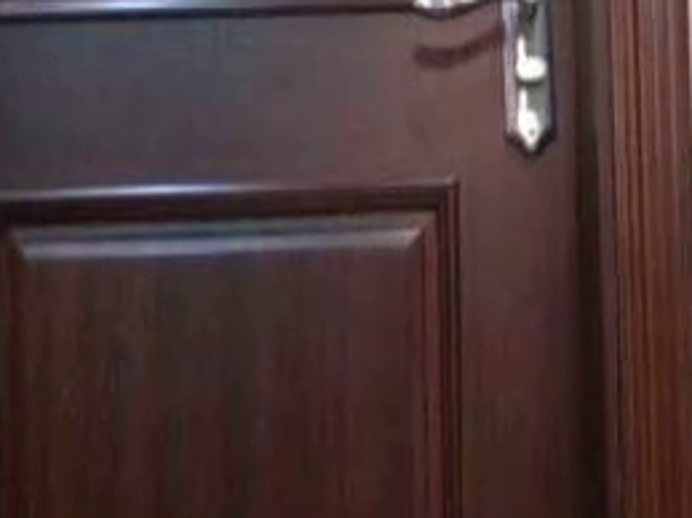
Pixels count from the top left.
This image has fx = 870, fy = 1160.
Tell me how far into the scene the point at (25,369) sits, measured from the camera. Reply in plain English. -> 82.6 centimetres, roughly.
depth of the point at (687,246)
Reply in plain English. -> It's roughly 66.3 centimetres from the lens.
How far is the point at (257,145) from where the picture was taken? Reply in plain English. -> 83.6 centimetres, roughly.
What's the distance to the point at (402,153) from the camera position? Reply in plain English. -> Somewhere near 82.0 centimetres.
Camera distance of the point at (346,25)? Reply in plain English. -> About 84.4 centimetres.
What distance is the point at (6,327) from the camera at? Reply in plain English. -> It's 83.3 centimetres away.
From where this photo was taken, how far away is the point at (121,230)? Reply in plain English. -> Roughly 83.7 centimetres.
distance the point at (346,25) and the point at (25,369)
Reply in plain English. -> 37.7 centimetres or so.
